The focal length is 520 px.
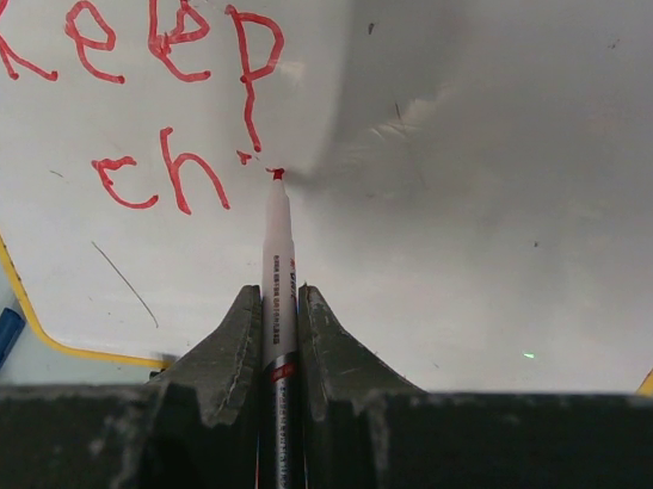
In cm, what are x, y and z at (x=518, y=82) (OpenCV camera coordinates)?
(5.9, -5.0, 16.4)

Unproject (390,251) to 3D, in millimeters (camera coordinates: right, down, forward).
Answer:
(25, 3, 209)

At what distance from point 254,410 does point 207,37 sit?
4.75 inches

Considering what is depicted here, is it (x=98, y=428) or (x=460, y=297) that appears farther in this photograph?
(x=460, y=297)

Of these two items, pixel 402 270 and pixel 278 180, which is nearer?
pixel 278 180

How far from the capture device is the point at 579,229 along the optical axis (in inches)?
7.72

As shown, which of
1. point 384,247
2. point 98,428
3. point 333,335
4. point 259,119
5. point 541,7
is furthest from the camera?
point 384,247

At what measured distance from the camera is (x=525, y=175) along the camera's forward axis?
184 millimetres

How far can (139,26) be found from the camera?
0.16 meters

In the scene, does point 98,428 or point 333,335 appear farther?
point 333,335

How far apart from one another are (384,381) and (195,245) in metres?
0.15

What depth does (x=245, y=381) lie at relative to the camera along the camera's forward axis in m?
0.08

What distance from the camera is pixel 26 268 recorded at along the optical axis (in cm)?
23.4

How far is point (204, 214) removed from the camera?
205 millimetres

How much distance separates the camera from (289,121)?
177 millimetres

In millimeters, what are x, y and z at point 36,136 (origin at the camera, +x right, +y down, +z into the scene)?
(-112, -42, 188)

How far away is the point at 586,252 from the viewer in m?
0.20

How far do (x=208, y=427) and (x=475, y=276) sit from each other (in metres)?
0.18

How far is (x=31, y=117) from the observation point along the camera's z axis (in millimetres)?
183

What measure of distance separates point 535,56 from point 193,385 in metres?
0.14

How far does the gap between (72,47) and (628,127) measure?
0.18 m

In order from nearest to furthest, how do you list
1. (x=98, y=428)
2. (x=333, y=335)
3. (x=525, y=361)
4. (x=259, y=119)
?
(x=98, y=428) < (x=333, y=335) < (x=259, y=119) < (x=525, y=361)

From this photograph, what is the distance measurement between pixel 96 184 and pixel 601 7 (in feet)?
0.60
